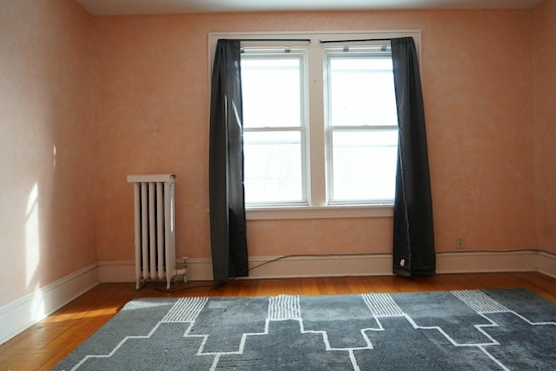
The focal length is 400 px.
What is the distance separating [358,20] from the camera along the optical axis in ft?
12.3

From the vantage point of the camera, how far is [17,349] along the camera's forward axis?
237cm

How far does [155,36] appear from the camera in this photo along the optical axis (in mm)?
3741

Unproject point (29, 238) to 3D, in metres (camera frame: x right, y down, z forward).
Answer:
(-1.70, 0.37, 2.79)

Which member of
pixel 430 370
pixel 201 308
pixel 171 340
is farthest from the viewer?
pixel 201 308

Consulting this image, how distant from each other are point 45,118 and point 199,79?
1.33m

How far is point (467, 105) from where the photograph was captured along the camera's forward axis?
376 cm

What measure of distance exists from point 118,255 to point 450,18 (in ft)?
12.6

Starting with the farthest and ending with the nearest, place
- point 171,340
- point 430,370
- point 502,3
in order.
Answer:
point 502,3
point 171,340
point 430,370

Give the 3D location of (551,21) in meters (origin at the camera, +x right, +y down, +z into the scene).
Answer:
(2.44, -1.46, 3.50)

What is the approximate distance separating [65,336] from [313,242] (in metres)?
2.11

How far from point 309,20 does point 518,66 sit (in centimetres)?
204

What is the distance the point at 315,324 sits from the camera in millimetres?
2558

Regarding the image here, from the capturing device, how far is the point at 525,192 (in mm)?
3783

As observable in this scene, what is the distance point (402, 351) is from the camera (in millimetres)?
2138

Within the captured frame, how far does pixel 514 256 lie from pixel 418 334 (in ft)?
6.60

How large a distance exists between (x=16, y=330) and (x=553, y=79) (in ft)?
15.2

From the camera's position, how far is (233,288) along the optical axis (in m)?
3.51

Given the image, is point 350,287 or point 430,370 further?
point 350,287

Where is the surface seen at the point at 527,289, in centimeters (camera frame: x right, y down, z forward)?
(202, 84, 321)

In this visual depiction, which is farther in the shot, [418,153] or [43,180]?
[418,153]

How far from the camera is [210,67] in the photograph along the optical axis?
3.74 meters
